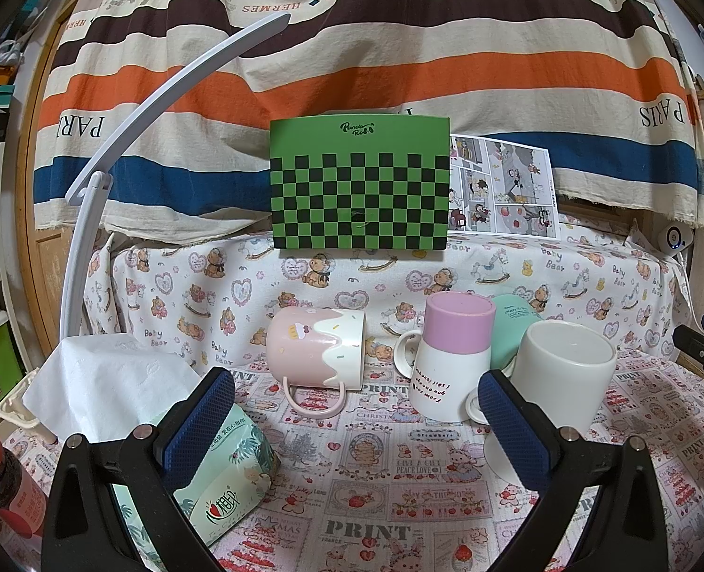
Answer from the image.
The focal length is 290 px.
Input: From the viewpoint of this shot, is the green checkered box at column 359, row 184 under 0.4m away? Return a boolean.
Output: true
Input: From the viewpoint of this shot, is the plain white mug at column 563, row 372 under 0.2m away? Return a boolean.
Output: true
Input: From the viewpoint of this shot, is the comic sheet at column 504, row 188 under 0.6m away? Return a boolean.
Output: true
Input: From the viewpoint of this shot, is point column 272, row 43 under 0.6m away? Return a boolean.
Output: true
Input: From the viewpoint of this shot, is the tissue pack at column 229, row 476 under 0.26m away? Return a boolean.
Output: true
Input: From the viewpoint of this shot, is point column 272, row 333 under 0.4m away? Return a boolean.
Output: true
